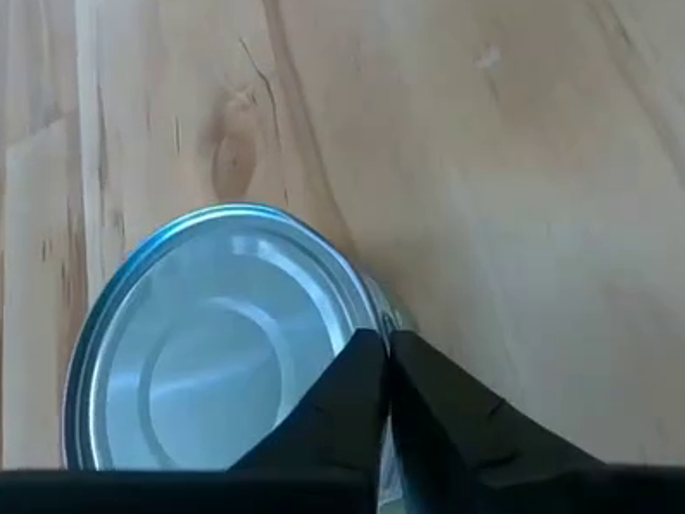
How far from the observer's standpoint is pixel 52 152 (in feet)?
0.666

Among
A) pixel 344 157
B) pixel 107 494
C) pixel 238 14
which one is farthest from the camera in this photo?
pixel 238 14

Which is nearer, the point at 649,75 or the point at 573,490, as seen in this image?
the point at 573,490

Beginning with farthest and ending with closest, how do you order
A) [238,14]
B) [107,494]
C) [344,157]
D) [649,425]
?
[238,14]
[344,157]
[649,425]
[107,494]

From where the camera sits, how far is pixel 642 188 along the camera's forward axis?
0.385ft

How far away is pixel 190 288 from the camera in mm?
131

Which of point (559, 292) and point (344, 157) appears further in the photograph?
point (344, 157)

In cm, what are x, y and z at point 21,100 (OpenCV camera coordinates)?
(-12.7, -6.2, 22.0)

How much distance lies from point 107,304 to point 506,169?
99 millimetres

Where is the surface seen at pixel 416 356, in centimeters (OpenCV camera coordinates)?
(1.2, 1.6, 9.2)

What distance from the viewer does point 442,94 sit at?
142mm

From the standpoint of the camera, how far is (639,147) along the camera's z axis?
0.120 metres

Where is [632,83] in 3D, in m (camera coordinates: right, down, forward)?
(0.064, -0.038, 0.123)

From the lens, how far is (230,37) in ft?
0.587

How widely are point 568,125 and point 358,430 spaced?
9.3cm

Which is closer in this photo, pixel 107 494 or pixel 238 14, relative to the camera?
pixel 107 494

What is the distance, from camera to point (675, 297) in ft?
0.361

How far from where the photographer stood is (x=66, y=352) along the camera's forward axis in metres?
0.176

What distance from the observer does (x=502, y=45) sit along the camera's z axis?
0.138 metres

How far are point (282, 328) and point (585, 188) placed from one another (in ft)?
0.241

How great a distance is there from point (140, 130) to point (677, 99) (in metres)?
0.154

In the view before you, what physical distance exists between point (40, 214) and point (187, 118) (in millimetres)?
68
